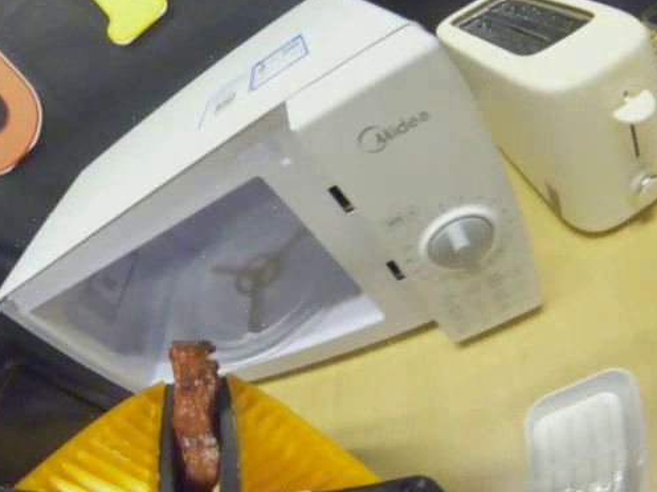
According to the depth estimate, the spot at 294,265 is 43.3 centimetres from the camera.
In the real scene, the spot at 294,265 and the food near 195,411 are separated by 32.7 centimetres, point to point.
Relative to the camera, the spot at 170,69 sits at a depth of 56.9 centimetres.
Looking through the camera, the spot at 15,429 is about 23.8 centimetres away.
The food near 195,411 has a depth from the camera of 10.7 centimetres.
